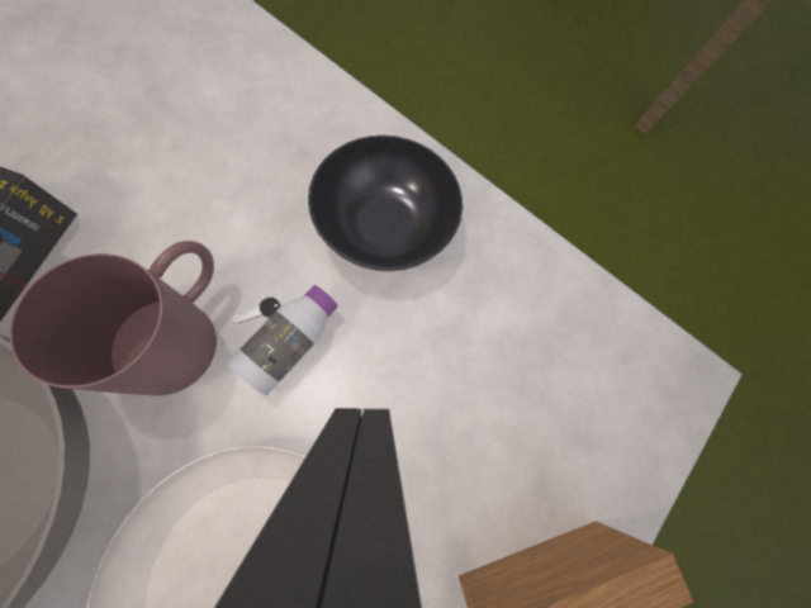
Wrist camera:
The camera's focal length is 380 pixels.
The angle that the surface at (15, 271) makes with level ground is 90°.
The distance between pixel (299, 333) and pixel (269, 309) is 2.4 inches.
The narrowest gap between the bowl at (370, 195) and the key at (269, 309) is 2.9 inches.
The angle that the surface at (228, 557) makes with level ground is 0°.
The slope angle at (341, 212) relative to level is 38°.
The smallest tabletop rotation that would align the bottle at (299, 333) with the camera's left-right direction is 51°.
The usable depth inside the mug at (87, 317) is 3.7 inches.
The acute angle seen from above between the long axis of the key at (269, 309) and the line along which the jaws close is 14°.
